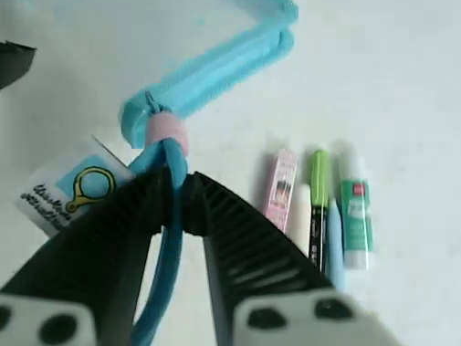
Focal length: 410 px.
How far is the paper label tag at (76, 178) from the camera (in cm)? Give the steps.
Actual span ≈ 3.1 cm
Edges: (28, 216), (111, 152)
Span in the image = √((111 - 28)² + (216 - 152)²) = 105 px
Depth = focal length × actual span / span in the image = 410 × 3.1 / 105 = 12.1 cm
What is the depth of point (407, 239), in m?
0.305
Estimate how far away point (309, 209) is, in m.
0.296
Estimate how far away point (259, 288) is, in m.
0.085
